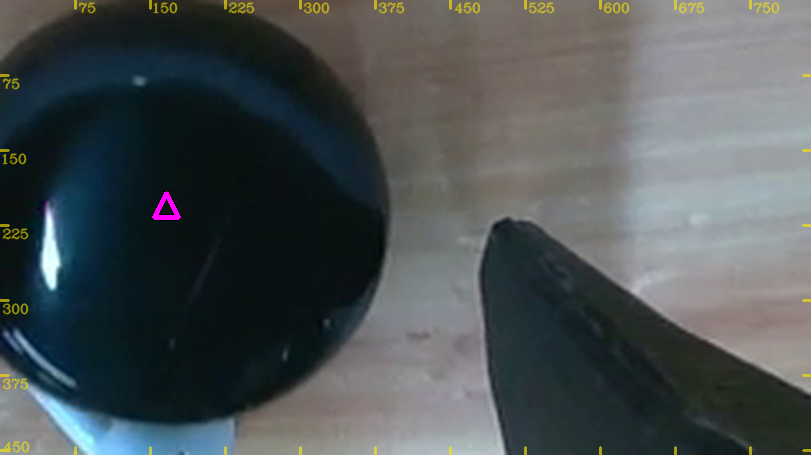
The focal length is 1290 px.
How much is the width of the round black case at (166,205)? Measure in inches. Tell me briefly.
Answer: 1.8 in
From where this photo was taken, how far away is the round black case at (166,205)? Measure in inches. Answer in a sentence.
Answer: I'd say 5.1 in.
